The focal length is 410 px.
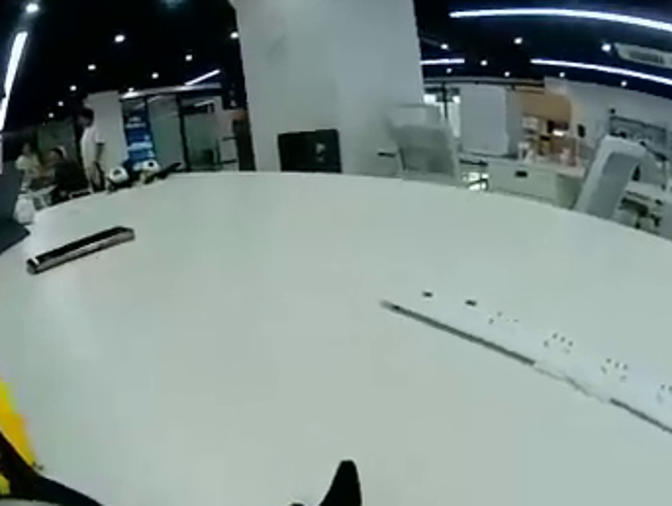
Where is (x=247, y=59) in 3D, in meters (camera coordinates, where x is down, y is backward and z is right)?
(-1.610, -3.072, -0.625)

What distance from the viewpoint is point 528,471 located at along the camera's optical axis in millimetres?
143

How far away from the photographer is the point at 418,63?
3.078 metres

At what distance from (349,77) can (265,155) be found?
0.966 m

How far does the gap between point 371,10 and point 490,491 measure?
3201mm

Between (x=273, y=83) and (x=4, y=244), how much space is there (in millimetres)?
2642

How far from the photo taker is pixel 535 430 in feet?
0.547

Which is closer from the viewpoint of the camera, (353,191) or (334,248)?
(334,248)

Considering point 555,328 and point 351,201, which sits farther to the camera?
point 351,201

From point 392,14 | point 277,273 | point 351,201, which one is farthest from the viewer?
point 392,14

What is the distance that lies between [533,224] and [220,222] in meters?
0.475

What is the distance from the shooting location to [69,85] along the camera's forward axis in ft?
15.519

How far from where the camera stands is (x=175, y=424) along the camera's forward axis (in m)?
0.174

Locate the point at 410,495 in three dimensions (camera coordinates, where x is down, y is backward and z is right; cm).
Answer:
(8.8, -13.5, 3.2)

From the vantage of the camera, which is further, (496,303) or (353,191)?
(353,191)

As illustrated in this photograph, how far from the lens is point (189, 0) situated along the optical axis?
3.690 m

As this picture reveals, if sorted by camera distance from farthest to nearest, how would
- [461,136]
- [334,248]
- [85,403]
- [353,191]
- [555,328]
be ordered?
[461,136] > [353,191] > [334,248] > [555,328] > [85,403]

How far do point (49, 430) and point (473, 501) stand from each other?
208 millimetres

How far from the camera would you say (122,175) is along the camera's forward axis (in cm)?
143.6

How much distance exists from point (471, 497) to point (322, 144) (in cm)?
264.1

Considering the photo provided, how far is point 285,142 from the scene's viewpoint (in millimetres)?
2777

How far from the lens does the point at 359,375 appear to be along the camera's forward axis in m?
0.215

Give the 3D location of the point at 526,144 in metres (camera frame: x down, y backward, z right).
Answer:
(-0.656, -2.113, 1.076)
